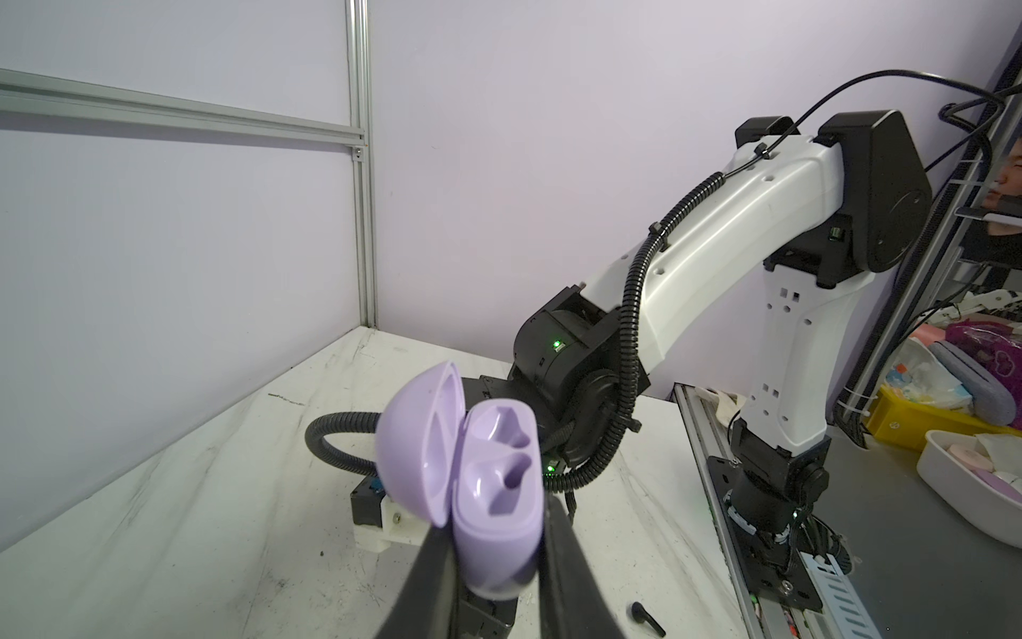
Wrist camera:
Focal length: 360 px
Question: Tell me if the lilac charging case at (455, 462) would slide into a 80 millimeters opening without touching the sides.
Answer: Yes.

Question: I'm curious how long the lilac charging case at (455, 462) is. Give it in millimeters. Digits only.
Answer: 47

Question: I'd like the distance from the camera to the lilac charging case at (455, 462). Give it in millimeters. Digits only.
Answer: 85

